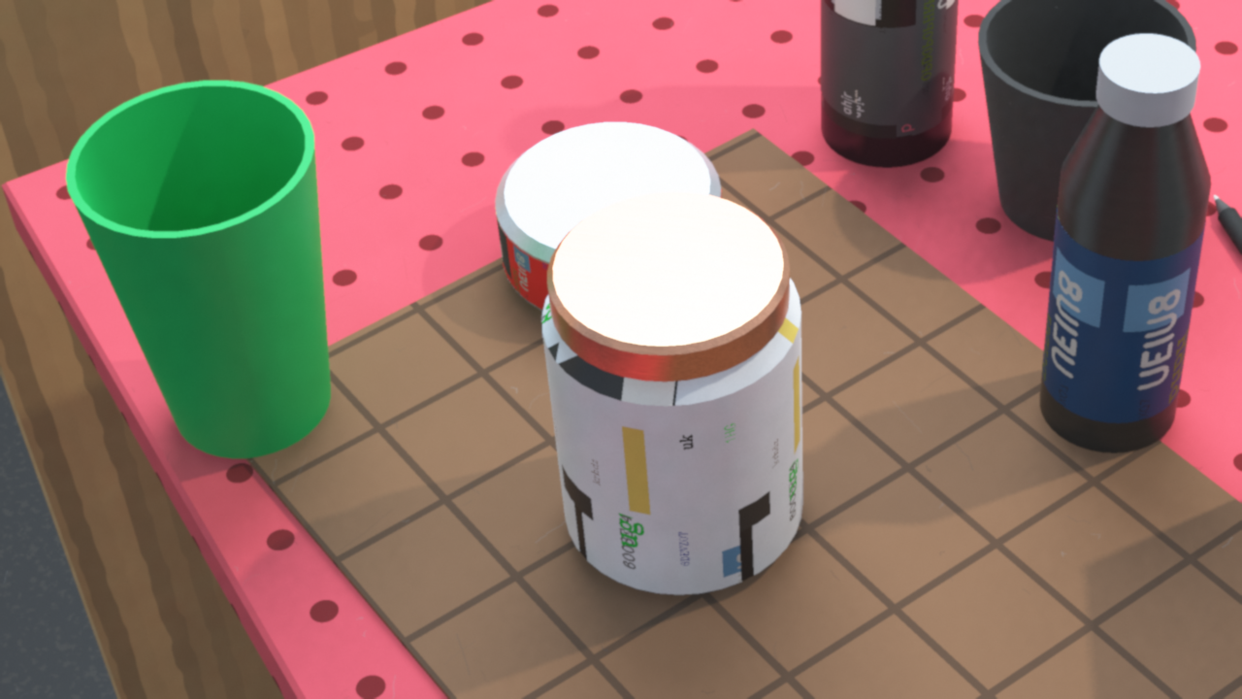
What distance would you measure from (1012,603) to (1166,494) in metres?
0.072

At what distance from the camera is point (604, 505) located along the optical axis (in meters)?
0.707

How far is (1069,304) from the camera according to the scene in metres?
0.731

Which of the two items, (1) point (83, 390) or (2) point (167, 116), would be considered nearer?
(2) point (167, 116)

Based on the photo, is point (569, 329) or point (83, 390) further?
point (83, 390)

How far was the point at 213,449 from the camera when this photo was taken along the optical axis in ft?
2.589

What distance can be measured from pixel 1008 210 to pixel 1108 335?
138 mm

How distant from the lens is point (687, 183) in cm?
82.9

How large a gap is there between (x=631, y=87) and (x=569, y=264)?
26.7 centimetres

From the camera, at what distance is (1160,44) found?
68.6 centimetres

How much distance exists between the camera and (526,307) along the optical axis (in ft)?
2.749

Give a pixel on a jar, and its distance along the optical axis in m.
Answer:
(675, 391), 0.664 m

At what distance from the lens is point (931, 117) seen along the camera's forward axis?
34.47 inches

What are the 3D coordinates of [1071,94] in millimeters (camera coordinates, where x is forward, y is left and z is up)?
(868, -176, 99)

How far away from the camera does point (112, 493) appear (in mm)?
1279

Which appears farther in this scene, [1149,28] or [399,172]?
[399,172]

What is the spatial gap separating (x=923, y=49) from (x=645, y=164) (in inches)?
4.56

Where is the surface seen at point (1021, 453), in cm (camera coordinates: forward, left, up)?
(76.8, -13.8, -3.6)
